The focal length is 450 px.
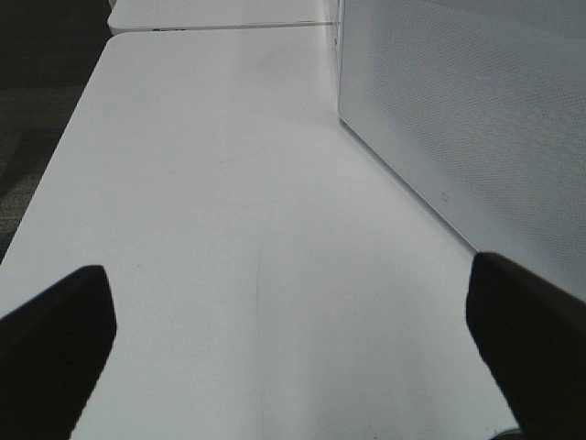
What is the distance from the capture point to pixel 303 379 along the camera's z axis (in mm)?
359

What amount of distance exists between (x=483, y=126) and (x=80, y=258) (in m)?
0.387

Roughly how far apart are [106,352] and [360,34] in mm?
397

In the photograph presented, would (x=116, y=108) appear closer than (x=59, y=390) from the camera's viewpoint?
No

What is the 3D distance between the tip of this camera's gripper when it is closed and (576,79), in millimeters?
242

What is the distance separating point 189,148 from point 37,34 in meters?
2.431

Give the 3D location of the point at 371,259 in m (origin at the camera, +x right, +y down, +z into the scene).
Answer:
(0.076, 0.057, 0.429)

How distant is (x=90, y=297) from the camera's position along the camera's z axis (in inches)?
4.28

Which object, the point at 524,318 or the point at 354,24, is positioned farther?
the point at 354,24

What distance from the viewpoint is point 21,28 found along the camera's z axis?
251.1 centimetres

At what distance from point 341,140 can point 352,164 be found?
0.138 ft

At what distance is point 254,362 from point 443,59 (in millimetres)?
285

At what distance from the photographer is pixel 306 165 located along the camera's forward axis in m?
0.516

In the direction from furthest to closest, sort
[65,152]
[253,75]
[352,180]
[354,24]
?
[253,75], [65,152], [352,180], [354,24]

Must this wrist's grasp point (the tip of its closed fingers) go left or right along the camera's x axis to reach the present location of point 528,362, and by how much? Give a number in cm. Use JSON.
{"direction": "right", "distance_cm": 5.0}

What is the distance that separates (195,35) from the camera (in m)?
0.717

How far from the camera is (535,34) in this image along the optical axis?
27.7cm

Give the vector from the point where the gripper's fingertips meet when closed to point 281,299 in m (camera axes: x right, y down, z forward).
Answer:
(-0.009, 0.058, 0.286)

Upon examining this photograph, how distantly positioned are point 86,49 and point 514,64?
244.9cm

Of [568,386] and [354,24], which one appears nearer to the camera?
[568,386]

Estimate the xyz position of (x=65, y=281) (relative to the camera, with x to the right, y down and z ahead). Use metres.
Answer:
(-0.052, 0.019, 0.106)

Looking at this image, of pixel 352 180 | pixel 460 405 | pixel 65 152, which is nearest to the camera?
pixel 460 405

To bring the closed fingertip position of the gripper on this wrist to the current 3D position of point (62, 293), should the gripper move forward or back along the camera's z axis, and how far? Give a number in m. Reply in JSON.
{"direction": "back", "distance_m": 0.021}

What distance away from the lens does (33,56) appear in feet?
7.591

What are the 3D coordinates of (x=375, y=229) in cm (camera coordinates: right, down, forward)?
(8.5, 3.0, 45.1)

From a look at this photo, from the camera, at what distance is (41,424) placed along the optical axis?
89 millimetres

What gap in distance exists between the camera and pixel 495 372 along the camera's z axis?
4.36 inches
